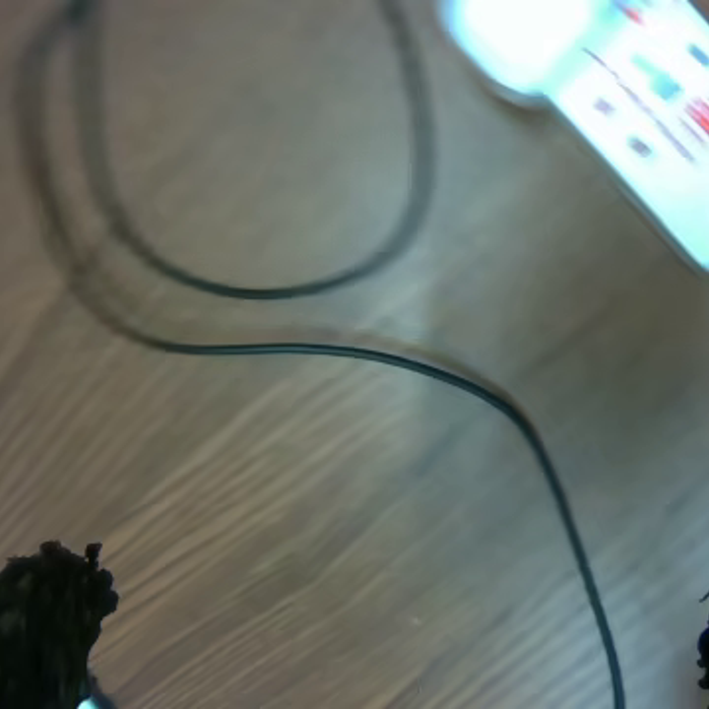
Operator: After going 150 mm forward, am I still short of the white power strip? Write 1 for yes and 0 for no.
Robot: 1
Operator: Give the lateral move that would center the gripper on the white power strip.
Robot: 84 mm right
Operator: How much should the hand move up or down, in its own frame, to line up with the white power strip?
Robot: 71 mm up
